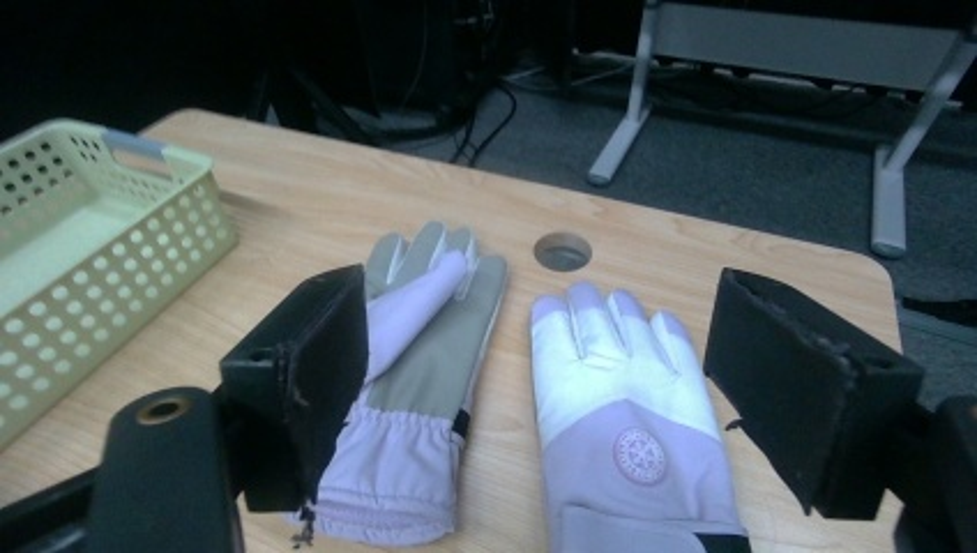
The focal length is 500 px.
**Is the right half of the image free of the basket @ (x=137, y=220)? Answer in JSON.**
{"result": "yes"}

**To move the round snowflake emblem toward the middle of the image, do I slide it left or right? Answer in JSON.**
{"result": "left"}

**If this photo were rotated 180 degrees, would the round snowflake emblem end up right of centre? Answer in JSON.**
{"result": "no"}

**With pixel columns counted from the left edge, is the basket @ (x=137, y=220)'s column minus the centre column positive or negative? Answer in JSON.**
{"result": "negative"}

